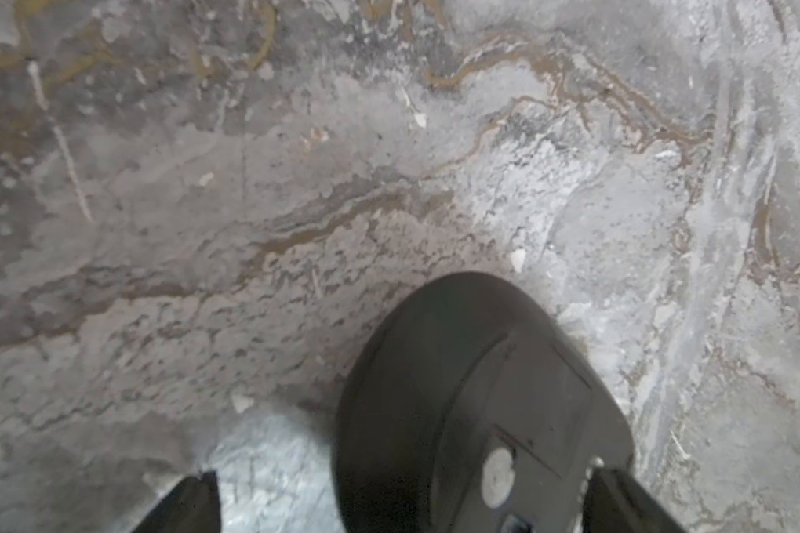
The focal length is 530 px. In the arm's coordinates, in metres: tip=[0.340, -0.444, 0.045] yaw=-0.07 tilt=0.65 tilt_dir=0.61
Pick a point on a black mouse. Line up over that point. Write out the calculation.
Black mouse: at (478, 444)
Going straight down, the gripper lands at: (404, 490)
Offset right in the picture ≈ 0.015 m
Offset up in the picture ≈ 0.005 m
Picture right, in the arm's axes = (cos(yaw), sin(yaw)) = (cos(-0.07), sin(-0.07)) = (0.998, -0.070)
Picture up, in the arm's axes = (-sin(yaw), cos(yaw)) = (0.070, 0.998)
Move = offset right · picture right + offset up · picture up = 0.015 · (0.998, -0.070) + 0.005 · (0.070, 0.998) = (0.015, 0.004) m
Target = tip + move = (0.340, -0.444) + (0.015, 0.004) = (0.355, -0.440) m
Length of the move = √(0.015² + 0.004²) = 0.016 m
Lined up already (within 0.02 m)? 0.016 < 0.02, so yes
